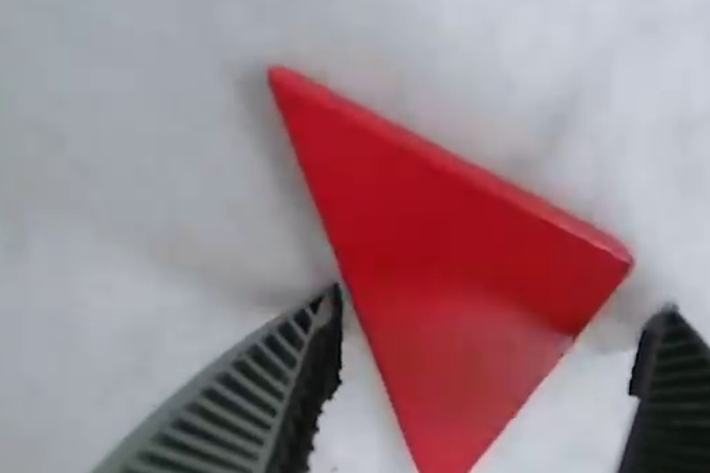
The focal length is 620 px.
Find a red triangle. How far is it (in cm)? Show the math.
Location: (474, 278)
Edge pixels: (349, 289), (560, 209)
Apparent size = sqrt((560 - 349)**2 + (289 - 209)**2) = 226 px
Physical size ~ 4.1 cm
Distance = focal length * physical size / apparent size = 620 * 4.1 / 226 = 11.2 cm
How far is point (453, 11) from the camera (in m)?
0.10
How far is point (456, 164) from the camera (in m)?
0.10
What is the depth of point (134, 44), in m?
0.10
